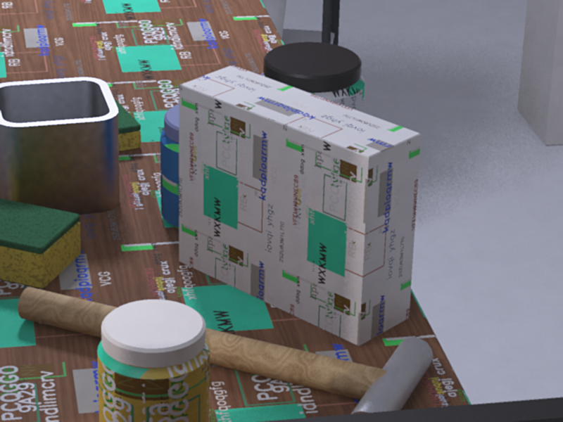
the box located at (298,201) depth (from camera) - 130 centimeters.
pixel (275,55) depth (from camera) - 143 centimeters.
the hammer located at (263,355) depth (from camera) - 125 centimeters.
the jar located at (153,364) depth (from camera) - 110 centimeters.
